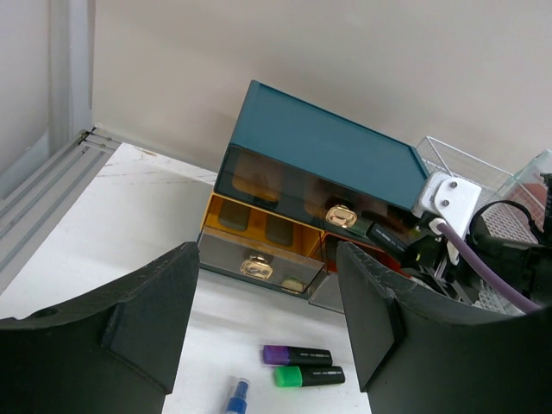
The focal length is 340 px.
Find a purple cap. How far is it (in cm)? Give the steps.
Position in the image: (274, 355)
Edge pixels: (263, 355), (289, 355)
Span in pixels = 289 - 263 = 26 px
Real span ≈ 3.6 cm
Distance = focal length * real span / span in pixels = 340 * 3.6 / 26 = 47.1 cm
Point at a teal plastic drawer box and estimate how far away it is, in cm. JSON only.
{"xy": [302, 163], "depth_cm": 41.8}
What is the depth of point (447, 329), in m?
0.052
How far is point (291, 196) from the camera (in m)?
0.431
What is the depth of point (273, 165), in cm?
40.5
